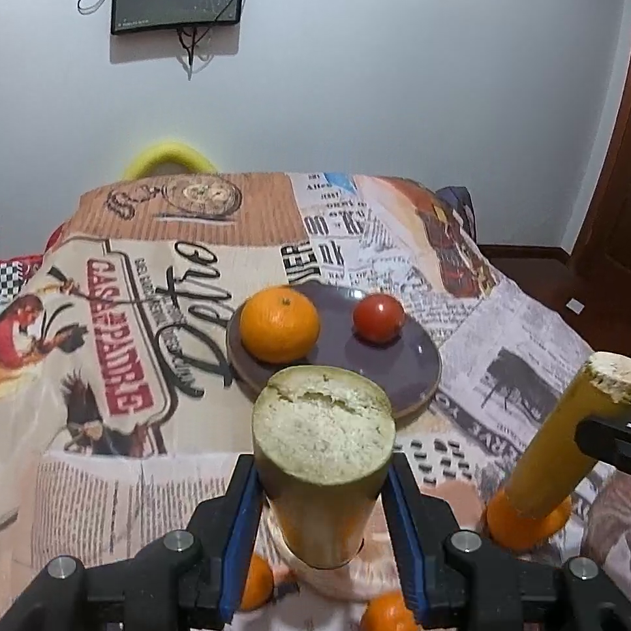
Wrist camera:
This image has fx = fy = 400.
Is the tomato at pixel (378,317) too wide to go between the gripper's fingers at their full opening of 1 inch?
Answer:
yes
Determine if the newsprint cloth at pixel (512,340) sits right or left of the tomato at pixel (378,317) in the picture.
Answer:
right
